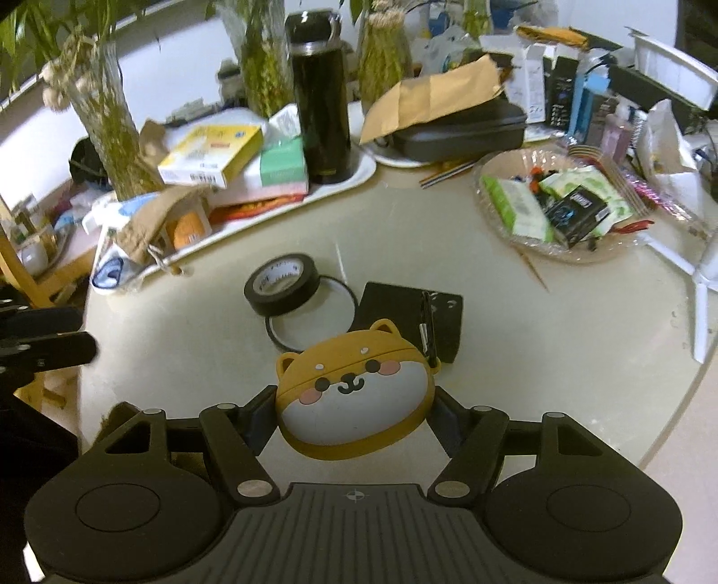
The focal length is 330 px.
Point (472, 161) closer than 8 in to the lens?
no
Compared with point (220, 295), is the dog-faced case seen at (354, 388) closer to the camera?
yes
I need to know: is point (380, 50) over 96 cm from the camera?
no
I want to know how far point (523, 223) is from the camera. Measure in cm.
32.4 cm
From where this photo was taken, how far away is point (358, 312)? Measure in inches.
11.0 in
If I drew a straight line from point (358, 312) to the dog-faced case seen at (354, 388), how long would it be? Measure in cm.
17.0 cm
